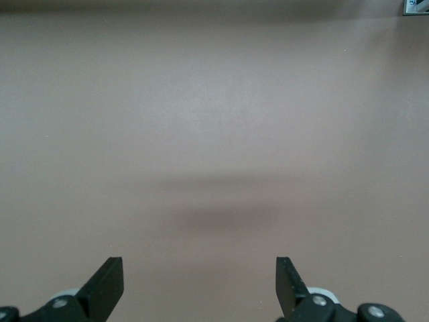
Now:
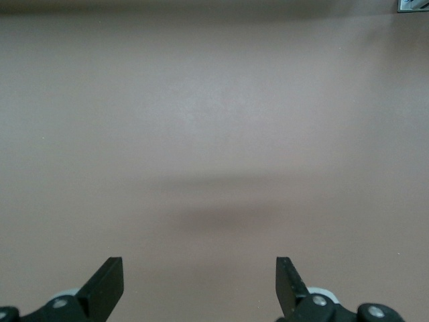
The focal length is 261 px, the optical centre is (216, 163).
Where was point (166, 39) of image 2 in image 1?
[172, 39]
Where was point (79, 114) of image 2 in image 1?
[83, 113]
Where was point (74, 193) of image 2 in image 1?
[77, 192]
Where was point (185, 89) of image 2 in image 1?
[190, 89]
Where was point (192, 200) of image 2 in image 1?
[195, 201]
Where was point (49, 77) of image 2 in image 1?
[54, 75]
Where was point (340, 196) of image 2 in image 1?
[344, 198]
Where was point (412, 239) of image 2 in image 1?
[415, 242]
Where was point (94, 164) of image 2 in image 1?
[98, 163]
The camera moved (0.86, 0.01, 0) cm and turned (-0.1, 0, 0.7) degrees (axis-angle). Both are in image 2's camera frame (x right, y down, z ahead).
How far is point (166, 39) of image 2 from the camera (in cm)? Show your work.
Same point in image 1: (172, 39)
Lens distortion: small
Without the rotation = (172, 39) rotated by (0.1, 0, -0.7) degrees = (170, 39)
Disparity in x = 170 - 166 = 4 px, too small to triangulate
Depth: about 54.5 cm
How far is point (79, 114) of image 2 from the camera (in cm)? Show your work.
Same point in image 1: (83, 113)
Lens distortion: small
Without the rotation = (83, 113) rotated by (0.1, 0, -0.7) degrees = (82, 114)
Disparity in x = 82 - 79 = 3 px, too small to triangulate
Depth: about 56.4 cm
